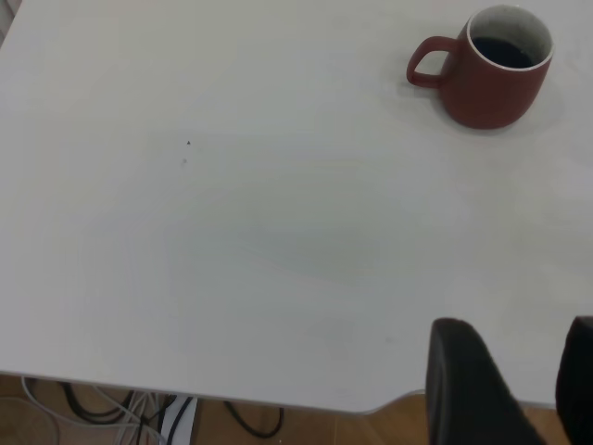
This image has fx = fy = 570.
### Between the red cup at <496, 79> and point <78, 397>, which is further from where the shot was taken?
point <78, 397>

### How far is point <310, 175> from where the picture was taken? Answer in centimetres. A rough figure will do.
53

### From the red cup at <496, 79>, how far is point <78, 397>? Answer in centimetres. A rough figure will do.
114

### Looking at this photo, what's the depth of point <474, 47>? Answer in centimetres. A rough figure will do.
50

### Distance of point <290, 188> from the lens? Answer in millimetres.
527

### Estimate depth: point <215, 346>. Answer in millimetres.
457

